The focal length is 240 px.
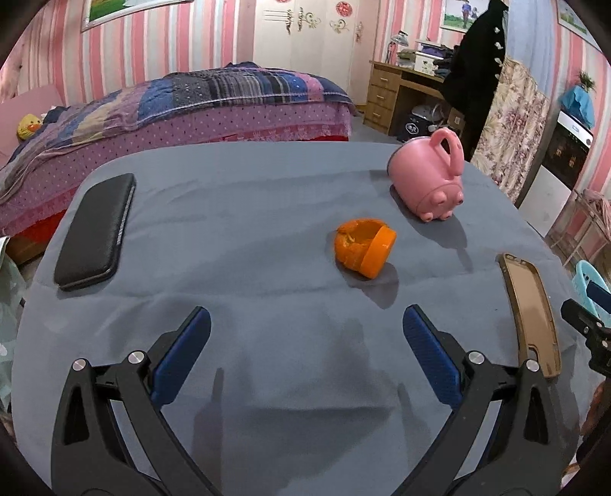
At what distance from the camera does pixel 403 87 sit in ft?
5.64

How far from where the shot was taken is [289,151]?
302 mm

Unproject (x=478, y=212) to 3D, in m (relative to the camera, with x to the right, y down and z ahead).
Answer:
(0.241, -0.042, 0.262)

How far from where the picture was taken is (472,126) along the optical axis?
1.24 meters

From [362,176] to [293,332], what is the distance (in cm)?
20.4

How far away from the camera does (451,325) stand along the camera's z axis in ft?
0.47

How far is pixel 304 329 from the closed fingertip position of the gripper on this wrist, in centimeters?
2.1

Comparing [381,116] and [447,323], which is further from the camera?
[381,116]

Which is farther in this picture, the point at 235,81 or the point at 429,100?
the point at 429,100

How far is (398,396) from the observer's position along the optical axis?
0.362 ft

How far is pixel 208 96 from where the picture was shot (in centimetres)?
76.3

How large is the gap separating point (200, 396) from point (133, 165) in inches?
12.20

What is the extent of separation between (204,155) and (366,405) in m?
0.32

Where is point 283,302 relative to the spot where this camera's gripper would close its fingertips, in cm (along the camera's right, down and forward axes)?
(-1.4, 0.5, 2.2)

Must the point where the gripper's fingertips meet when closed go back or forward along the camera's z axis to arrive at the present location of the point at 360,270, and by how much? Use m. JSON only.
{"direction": "forward", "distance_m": 0.034}

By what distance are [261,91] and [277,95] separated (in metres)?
0.07

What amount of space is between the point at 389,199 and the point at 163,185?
0.846 ft

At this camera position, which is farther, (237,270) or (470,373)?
(237,270)

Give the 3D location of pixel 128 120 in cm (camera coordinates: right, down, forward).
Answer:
(-67.9, -46.9, 62.0)

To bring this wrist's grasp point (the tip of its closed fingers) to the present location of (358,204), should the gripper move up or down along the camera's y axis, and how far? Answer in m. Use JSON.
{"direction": "up", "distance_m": 0.074}

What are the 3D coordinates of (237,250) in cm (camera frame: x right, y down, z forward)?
(-5.3, 0.6, 17.8)

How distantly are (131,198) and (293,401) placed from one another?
25.8 cm

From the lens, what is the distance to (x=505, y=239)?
22.8cm

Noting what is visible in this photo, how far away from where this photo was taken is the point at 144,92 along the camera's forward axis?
0.82m

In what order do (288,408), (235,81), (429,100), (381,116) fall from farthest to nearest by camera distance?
(381,116) > (429,100) > (235,81) > (288,408)

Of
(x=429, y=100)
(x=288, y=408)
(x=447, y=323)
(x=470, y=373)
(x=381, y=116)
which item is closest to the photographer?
(x=470, y=373)

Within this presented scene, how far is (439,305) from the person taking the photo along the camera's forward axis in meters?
0.16
